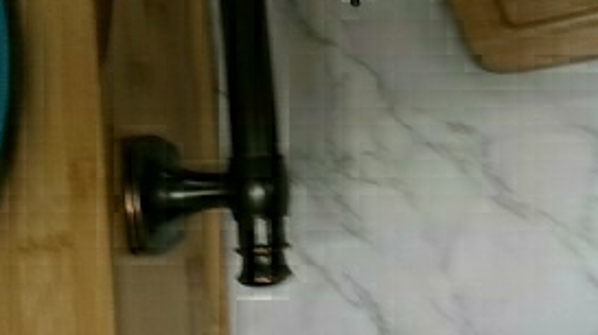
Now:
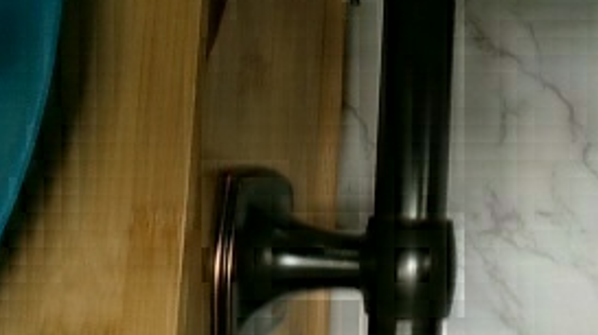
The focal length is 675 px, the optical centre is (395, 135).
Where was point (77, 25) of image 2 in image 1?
[17, 53]
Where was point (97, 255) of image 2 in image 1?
[49, 195]
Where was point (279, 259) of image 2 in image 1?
[171, 194]
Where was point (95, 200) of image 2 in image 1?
[43, 162]
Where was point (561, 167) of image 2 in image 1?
[376, 119]
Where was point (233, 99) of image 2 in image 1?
[126, 91]
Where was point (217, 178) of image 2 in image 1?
[122, 143]
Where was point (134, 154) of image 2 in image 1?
[65, 130]
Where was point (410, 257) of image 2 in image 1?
[256, 179]
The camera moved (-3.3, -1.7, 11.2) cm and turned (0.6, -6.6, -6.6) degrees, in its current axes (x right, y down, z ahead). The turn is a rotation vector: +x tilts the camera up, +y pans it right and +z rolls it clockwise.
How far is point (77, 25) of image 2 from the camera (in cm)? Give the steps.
Match in image 1: (17, 53)
Lens distortion: small
Without the rotation = (17, 53) rotated by (-0.6, 6.6, 6.6) degrees = (124, 28)
Shift in x = 124 - 77 = 47 px
Pixels from centre = 124 - 395 = -271 px
Depth = (focal length * move right - pixels from centre * move ahead) / shift = (675 * (-3.3) - (-271) * 11.2) / 47 = (-2227.5 - (-3035.2)) / 47 = 807.7 / 47 = 17.2 cm
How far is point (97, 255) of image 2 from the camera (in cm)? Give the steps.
Match in image 1: (49, 195)
Lens distortion: small
Without the rotation = (49, 195) rotated by (-0.6, 6.6, 6.6) degrees = (137, 165)
Shift in y = 165 - 255 = -90 px
Pixels from centre = 165 - 135 = 30 px
Depth = (focal length * move down - pixels from centre * move ahead) / shift = (675 * (-1.7) - 30 * 11.2) / (-90) = (-1147.5 - 336) / (-90) = -1483.5 / (-90) = 16.5 cm
